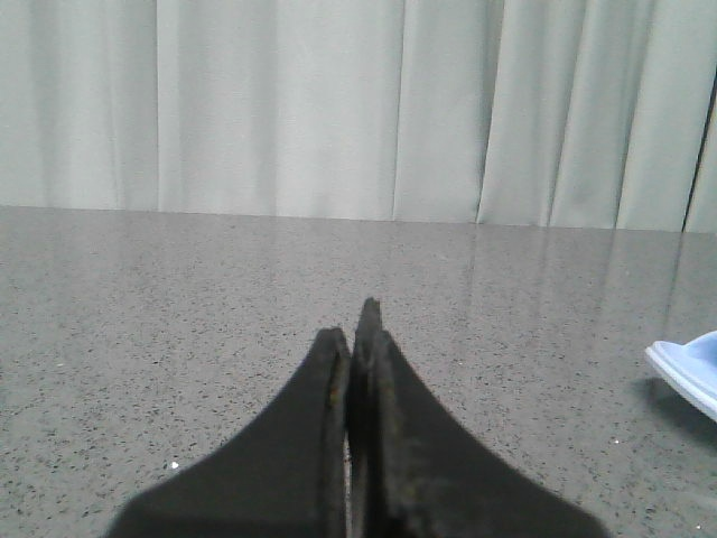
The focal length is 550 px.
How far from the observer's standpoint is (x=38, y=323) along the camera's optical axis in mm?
404

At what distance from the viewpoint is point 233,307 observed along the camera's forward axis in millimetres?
446

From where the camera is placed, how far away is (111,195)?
741 millimetres

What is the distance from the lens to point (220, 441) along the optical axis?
27.9cm

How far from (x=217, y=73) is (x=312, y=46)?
0.12 metres

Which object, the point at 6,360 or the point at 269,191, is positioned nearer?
the point at 6,360

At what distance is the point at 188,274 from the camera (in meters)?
0.52

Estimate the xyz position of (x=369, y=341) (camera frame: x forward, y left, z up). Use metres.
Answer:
(0.109, -0.002, -0.019)

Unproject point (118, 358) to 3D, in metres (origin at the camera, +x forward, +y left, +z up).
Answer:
(0.358, 0.156, -0.074)

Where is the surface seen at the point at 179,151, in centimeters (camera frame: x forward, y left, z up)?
(72.4, 23.6, 12.1)

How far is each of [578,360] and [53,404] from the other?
1.084 feet

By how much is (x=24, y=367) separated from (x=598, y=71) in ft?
2.31

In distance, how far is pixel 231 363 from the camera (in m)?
0.36

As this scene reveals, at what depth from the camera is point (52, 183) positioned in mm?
733

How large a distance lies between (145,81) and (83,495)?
572mm

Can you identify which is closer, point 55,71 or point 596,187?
point 55,71

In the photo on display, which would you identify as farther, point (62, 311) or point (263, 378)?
point (62, 311)

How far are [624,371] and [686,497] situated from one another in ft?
0.40

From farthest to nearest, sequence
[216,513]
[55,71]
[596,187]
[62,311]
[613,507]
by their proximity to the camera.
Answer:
[596,187]
[55,71]
[62,311]
[613,507]
[216,513]

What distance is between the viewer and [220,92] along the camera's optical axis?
2.306 ft

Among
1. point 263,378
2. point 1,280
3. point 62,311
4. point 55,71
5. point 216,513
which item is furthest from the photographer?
point 55,71

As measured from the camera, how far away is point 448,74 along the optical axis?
2.313 feet

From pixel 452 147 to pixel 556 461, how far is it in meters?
0.51
